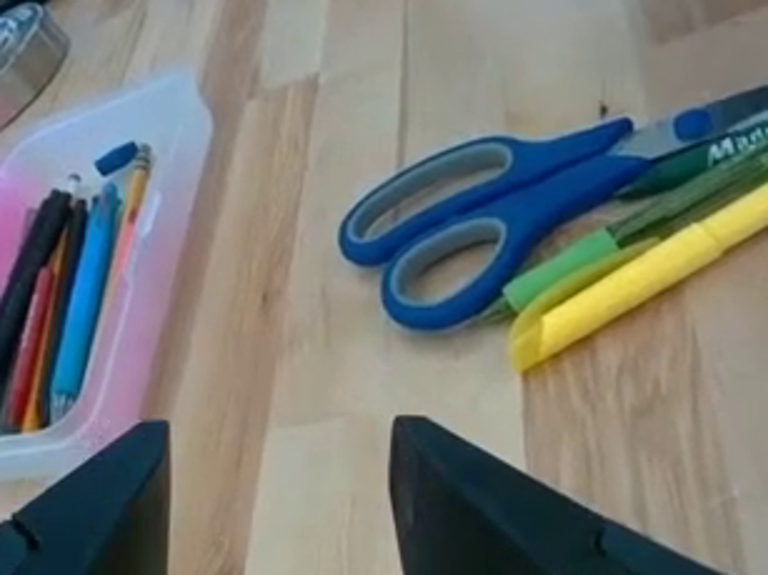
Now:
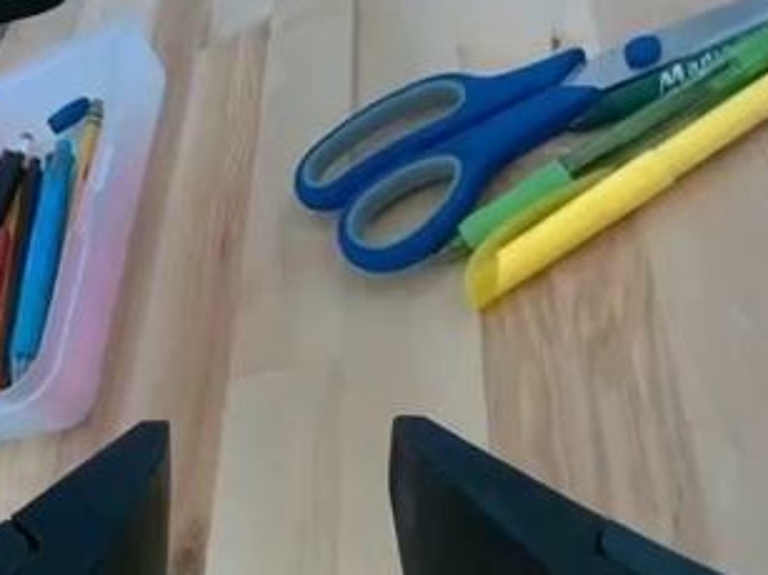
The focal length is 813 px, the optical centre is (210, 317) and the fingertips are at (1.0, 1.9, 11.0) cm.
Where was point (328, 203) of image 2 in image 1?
[372, 259]
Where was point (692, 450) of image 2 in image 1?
[738, 526]
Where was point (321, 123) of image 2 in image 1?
[366, 180]
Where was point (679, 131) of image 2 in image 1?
[726, 205]
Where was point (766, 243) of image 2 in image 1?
out of view
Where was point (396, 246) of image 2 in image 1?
[439, 305]
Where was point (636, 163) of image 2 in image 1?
[683, 235]
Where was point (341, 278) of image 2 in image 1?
[383, 334]
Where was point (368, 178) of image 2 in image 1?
[413, 237]
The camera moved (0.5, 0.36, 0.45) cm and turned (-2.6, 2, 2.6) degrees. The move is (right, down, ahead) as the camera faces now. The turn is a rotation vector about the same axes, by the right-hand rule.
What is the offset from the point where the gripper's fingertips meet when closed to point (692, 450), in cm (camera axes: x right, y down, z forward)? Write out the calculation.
Match in image 1: (738, 526)
Lens distortion: small, but the parallax is too slight for a reliable depth
Depth ≈ 18.4 cm
Right of the camera = (x − centre x) × depth ÷ focal length = (692 − 210) × 18.4 ÷ 813 = 10.9 cm
Down from the camera = (y − centre y) × depth ÷ focal length = (450 − 317) × 18.4 ÷ 813 = 3.0 cm
Offset = (right, down, depth) − fingertips = (10.9, 3.0, 18.4) − (1.0, 1.9, 11.0) = (9.9, 1.1, 7.4) cm
Would the fingertips close on that exact spot? no
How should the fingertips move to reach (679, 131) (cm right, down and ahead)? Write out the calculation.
Match in image 1: (726, 205)
Lens distortion: small
Corrected for the turn = (726, 205) rotated by (2.6, -2, -2.6) degrees = (685, 147)
Disparity in y = 147 − 131 = 16 px
Pixels from centre = 147 − 317 = -170 px
Depth = (focal length × move down − pixels from centre × move ahead) ÷ disparity = (813 × 0.36 − (-170) × 0.45) ÷ 16 = (292.68 − (-76.5)) ÷ 16 = 369.18 ÷ 16 = 23.1 cm
Right of the camera ≈ 13.5 cm
Down from the camera ≈ -5.4 cm
Offset = (right, down, depth) − fingertips = (13.5, -5.4, 23.1) − (1.0, 1.9, 11.0) = (12.5, -7.3, 12.1) cm
Would the fingertips close on that exact spot? no
